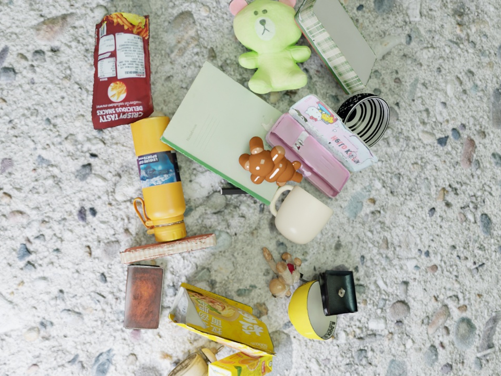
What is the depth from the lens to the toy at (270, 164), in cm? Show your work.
Edge pixels: (239, 163), (301, 163)
Physical size across the line of sight ≈ 11.9 cm
Apparent size = 301 - 239 = 62 px
Focal length ≈ 480 px
Distance = focal length × physical size / apparent size = 480 × 11.9 / 62 = 92.1 cm
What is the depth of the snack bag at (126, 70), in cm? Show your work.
Edge pixels: (118, 12), (122, 125)
Physical size across the line of sight ≈ 21.1 cm
Apparent size = √((122 - 118)² + (125 - 12)²) = 113 px
Distance = focal length × physical size / apparent size = 480 × 21.1 / 113 = 89.6 cm
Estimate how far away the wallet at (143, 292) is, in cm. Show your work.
Edge pixels: (145, 264), (141, 329)
Physical size across the line of sight ≈ 12.6 cm
Apparent size = √((145 - 141)² + (329 - 264)²) = 65 px
Distance = focal length × physical size / apparent size = 480 × 12.6 / 65 = 93.0 cm
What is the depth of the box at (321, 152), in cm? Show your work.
Edge pixels: (290, 107), (358, 171)
Physical size across the line of sight ≈ 18.8 cm
Apparent size = √((358 - 290)² + (171 - 107)²) = 93 px
Distance = focal length × physical size / apparent size = 480 × 18.8 / 93 = 97.0 cm
